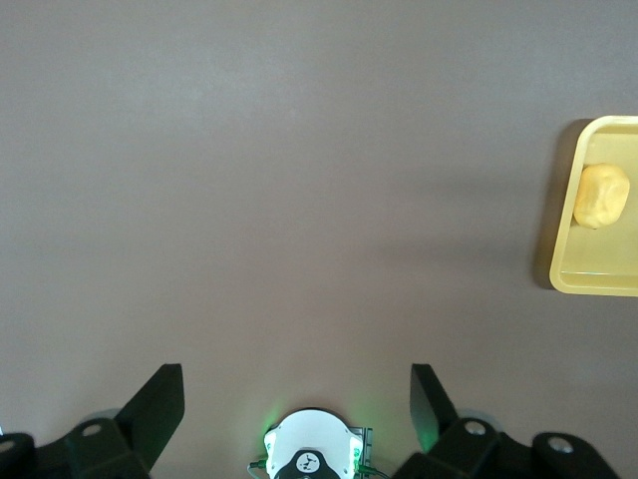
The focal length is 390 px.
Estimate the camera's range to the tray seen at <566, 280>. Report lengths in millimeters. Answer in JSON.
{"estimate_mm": 598}
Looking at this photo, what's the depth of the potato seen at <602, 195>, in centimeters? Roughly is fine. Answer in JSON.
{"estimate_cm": 52}
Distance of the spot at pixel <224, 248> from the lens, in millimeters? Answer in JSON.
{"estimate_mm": 638}
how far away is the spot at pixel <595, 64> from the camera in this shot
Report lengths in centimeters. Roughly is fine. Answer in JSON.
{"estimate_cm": 52}
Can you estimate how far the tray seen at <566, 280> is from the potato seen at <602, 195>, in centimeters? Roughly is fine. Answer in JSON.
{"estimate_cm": 14}
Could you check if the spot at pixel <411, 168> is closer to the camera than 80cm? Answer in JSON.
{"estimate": true}
